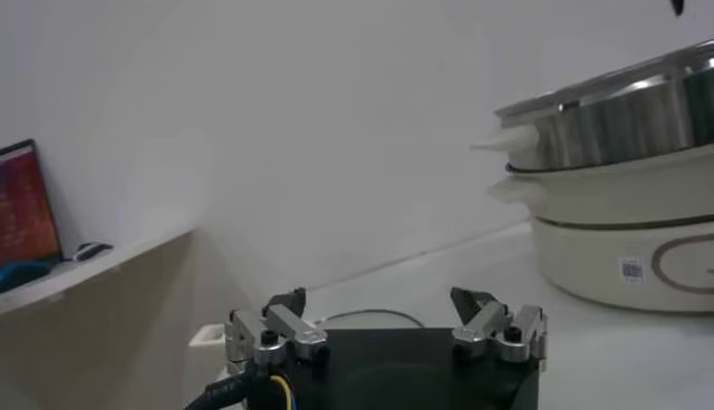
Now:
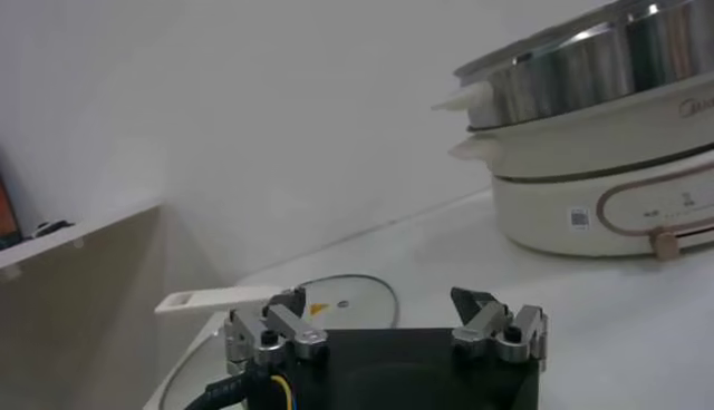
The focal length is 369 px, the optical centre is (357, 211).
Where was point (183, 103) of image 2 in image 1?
[219, 132]
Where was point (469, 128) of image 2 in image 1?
[508, 167]
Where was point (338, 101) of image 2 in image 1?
[370, 133]
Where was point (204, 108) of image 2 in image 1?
[239, 138]
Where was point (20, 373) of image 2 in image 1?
[50, 391]
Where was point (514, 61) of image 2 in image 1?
[561, 108]
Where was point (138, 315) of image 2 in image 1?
[165, 339]
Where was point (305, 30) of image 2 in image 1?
[340, 64]
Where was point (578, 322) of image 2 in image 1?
[636, 386]
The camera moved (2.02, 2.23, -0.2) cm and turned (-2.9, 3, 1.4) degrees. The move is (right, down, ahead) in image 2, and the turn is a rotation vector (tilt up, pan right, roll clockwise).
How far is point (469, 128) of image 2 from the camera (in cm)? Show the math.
In image 1: (508, 167)
Lens distortion: small
Corrected for the turn = (508, 167) rotated by (2.9, -3, -1.4) degrees = (486, 146)
Shift in y = 146 - 128 = 18 px
Pixels from centre = 146 - 211 = -65 px
Depth = (focal length * move down - pixels from centre * move ahead) / shift = (369 * 2.23 - (-65) * (-0.2)) / 18 = (822.87 - 13) / 18 = 809.87 / 18 = 45.0 cm
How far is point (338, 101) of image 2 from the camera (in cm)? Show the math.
In image 1: (370, 133)
Lens distortion: small
Corrected for the turn = (370, 133) rotated by (2.9, -3, -1.4) degrees = (349, 113)
Shift in y = 113 - 101 = 12 px
Pixels from centre = 113 - 211 = -98 px
Depth = (focal length * move down - pixels from centre * move ahead) / shift = (369 * 2.23 - (-98) * (-0.2)) / 12 = (822.87 - 19.6) / 12 = 803.27 / 12 = 66.9 cm
